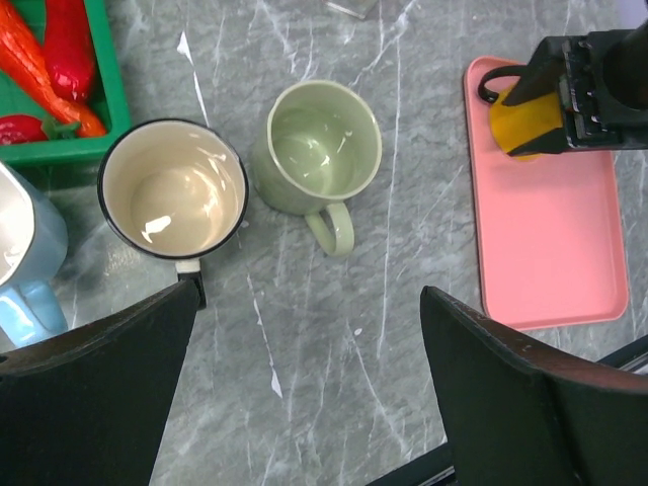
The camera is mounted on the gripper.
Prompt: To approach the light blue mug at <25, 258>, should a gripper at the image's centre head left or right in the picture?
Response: left

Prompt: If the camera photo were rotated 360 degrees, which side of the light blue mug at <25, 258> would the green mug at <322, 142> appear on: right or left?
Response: right

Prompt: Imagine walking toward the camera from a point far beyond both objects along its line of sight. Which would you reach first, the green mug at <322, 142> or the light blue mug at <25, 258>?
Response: the green mug

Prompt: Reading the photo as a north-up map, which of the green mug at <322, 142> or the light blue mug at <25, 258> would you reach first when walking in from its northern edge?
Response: the green mug

